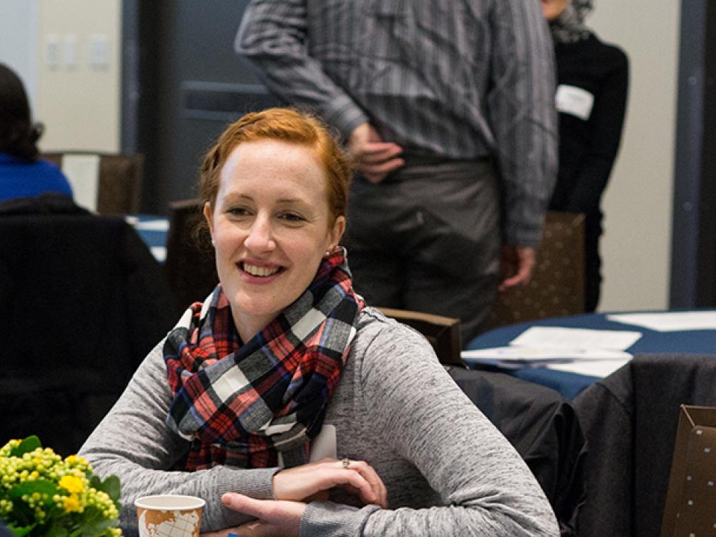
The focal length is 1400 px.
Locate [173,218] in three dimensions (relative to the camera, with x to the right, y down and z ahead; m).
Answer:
(-0.56, -0.15, 4.23)

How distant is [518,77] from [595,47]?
166cm

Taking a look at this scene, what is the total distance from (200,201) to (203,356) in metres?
0.30

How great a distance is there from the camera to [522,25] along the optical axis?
3401mm

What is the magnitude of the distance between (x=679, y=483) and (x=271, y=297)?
643mm

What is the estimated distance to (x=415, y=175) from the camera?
3390 mm

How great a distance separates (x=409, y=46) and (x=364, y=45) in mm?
107

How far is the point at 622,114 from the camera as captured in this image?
16.3ft

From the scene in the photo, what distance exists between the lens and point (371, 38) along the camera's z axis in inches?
131

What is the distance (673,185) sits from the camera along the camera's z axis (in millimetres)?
5953

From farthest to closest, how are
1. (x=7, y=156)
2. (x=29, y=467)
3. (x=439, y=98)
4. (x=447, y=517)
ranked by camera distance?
(x=7, y=156), (x=439, y=98), (x=447, y=517), (x=29, y=467)

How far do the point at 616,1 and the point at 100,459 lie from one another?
182 inches

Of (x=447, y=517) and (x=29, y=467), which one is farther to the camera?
(x=447, y=517)

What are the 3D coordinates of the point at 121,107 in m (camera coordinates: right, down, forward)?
(-1.41, -0.96, 8.31)

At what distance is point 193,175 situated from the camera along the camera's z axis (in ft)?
26.2

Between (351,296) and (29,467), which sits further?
(351,296)

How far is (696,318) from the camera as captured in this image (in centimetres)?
358

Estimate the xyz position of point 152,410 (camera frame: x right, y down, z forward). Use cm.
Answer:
(-30, 21, 206)

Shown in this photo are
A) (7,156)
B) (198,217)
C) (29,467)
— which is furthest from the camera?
(7,156)

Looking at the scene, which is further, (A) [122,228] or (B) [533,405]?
(A) [122,228]

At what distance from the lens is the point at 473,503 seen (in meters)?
1.79

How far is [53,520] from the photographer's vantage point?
140 centimetres

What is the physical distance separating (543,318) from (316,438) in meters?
2.16
